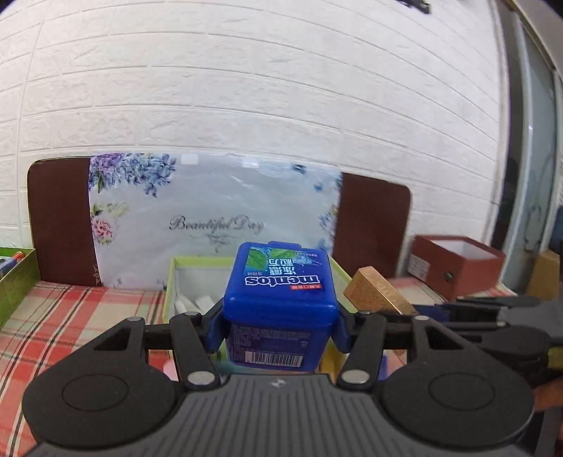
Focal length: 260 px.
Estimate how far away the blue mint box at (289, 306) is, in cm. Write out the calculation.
Real span ≈ 5.1 cm
Edge pixels: (224, 302), (337, 309)
Span in pixels = √((337 - 224)² + (309 - 302)²) = 113 px
Distance = focal length · real span / span in pixels = 260 · 5.1 / 113 = 11.7 cm
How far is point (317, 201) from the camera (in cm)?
50.8
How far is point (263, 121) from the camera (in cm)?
45.2
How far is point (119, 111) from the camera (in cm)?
36.8
